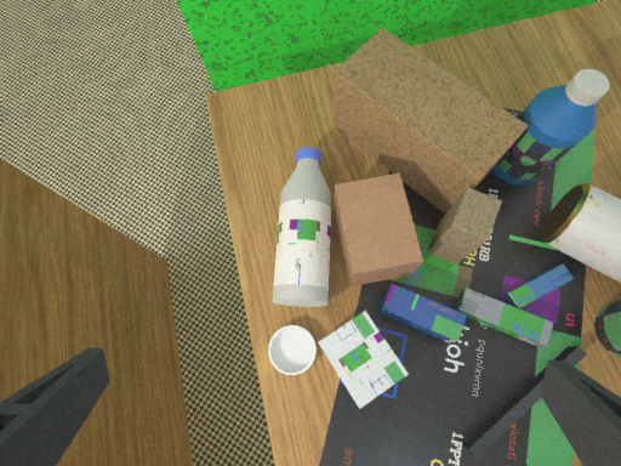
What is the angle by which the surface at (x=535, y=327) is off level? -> 0°
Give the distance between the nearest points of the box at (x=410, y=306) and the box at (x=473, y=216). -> 5.7 centimetres
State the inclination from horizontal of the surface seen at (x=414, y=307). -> 0°
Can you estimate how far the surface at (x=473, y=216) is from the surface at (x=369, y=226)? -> 9.8 centimetres
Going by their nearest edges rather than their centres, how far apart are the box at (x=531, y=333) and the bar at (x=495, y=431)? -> 1.8 centimetres
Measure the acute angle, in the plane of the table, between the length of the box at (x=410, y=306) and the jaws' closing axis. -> 23°
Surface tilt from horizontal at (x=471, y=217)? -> 0°
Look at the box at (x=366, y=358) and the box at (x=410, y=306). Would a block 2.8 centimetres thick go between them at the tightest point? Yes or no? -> No
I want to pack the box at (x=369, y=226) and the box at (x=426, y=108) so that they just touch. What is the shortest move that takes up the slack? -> 2.9 centimetres
